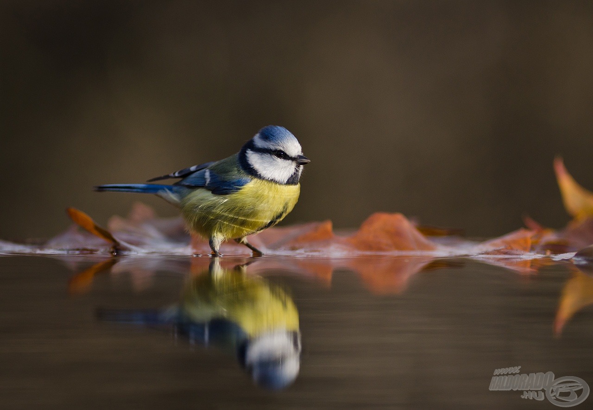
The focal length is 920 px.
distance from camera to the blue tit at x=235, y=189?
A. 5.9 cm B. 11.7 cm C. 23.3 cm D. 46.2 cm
D. 46.2 cm
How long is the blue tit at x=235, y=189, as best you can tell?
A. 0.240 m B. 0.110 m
B. 0.110 m
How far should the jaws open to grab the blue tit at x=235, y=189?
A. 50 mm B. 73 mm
A. 50 mm
